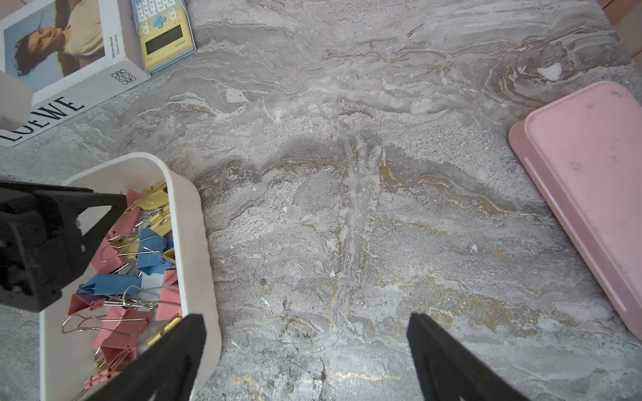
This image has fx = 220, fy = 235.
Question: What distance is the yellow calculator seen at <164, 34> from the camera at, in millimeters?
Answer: ~329 mm.

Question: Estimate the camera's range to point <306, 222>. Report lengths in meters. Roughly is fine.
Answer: ~0.26 m.

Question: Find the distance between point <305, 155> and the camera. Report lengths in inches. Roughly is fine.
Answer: ~11 in.

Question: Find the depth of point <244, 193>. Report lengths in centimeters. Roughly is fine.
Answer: ~28 cm.

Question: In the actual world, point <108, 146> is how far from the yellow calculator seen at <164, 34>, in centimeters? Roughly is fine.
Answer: ~17 cm.

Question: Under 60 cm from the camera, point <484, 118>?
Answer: Yes.

